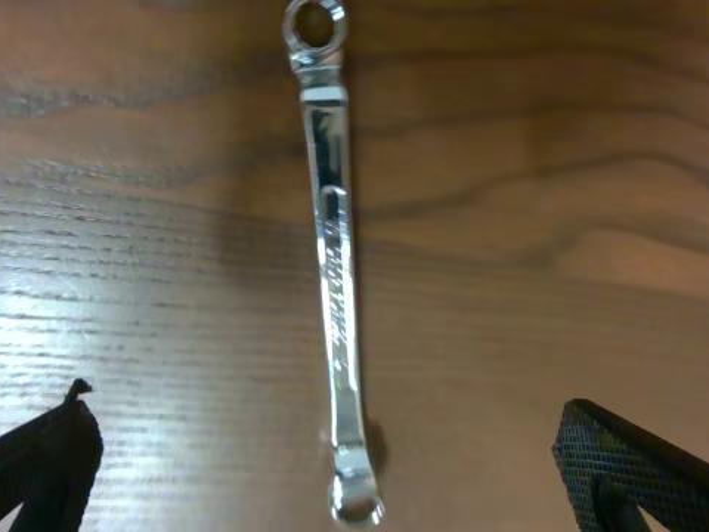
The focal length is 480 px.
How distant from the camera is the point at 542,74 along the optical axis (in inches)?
5.51

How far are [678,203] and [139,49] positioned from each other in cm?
17.0

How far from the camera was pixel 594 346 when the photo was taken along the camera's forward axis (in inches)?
6.86

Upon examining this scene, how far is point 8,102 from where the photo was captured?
11.4 cm

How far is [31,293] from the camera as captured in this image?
0.129 m

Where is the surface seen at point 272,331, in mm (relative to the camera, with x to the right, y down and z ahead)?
(-26, 20, 148)

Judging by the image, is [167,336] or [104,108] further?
[167,336]

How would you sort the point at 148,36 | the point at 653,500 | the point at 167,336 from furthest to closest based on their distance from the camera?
the point at 167,336 → the point at 148,36 → the point at 653,500

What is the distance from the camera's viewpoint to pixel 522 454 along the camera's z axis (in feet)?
0.602

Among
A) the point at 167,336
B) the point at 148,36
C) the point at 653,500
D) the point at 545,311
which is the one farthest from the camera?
the point at 545,311

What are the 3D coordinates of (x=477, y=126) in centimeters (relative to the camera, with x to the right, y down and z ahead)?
(3.5, -4.0, 14.1)

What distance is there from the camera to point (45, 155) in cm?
12.0

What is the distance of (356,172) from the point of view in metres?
0.138

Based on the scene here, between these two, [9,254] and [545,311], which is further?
[545,311]

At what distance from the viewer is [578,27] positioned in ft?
0.453

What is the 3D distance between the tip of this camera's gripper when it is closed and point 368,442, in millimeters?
79

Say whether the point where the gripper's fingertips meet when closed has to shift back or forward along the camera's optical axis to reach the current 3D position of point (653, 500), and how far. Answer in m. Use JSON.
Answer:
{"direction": "back", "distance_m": 0.026}

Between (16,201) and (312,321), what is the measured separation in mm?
89

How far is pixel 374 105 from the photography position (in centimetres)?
13.3

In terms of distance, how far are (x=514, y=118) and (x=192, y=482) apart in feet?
0.510

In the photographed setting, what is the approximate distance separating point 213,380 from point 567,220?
0.404 ft

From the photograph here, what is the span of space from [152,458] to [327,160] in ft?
0.366

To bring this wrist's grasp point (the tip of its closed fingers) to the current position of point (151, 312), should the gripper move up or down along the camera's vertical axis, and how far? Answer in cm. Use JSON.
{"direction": "up", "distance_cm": 2.1}

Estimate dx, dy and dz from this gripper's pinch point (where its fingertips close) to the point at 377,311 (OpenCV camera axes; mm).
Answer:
(13, -20, 58)

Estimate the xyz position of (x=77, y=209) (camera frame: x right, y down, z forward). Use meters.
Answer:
(-0.075, -0.015, 0.125)

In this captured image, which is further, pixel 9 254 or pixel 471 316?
pixel 471 316

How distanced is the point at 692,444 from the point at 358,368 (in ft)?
0.478
